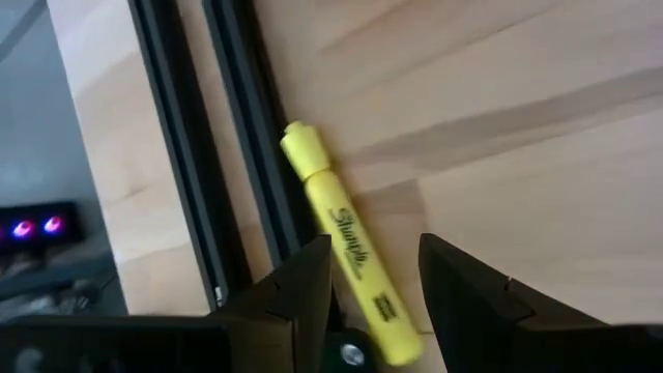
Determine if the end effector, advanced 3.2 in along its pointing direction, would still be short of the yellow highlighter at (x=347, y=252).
no
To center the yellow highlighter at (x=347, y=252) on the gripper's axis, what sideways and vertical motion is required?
left by 0.2 in, down by 1.2 in
